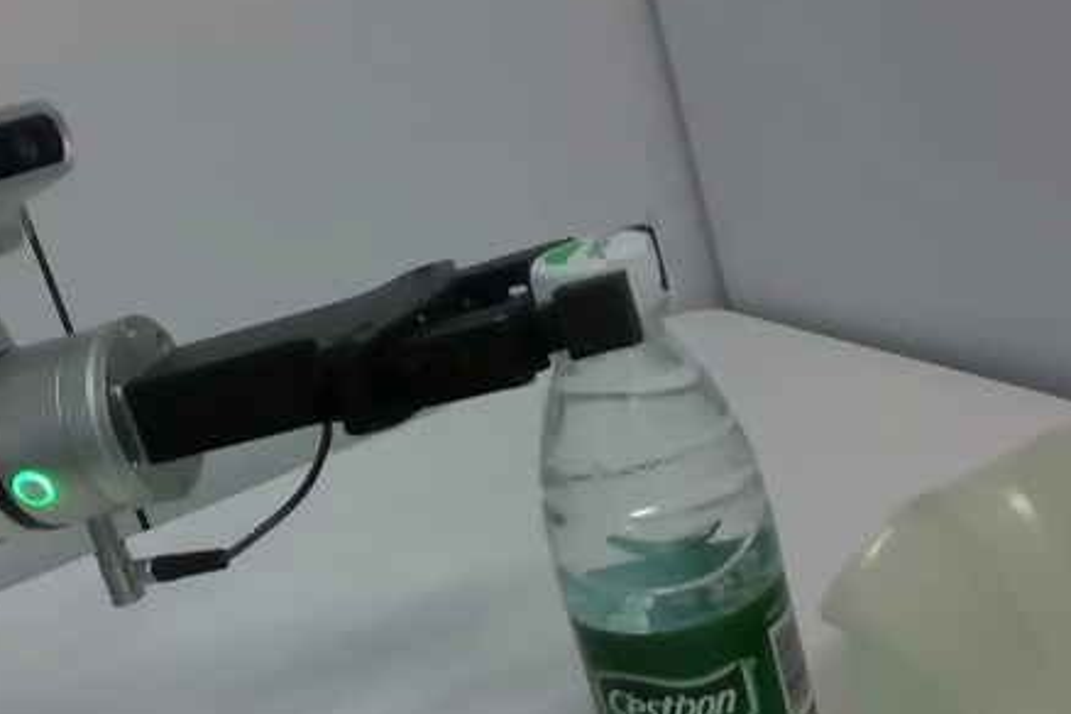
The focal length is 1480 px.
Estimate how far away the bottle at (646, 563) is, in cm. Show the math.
Actual size ~ 5.8 cm
Opposite edges: (561, 588), (775, 526)
Size in the image = sqrt((775 - 561)**2 + (588 - 526)**2) = 223 px
Distance = focal length * actual size / size in the image = 1480 * 5.8 / 223 = 38.5 cm
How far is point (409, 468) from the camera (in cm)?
78.0
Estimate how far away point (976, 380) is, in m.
0.671
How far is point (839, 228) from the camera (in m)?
0.747
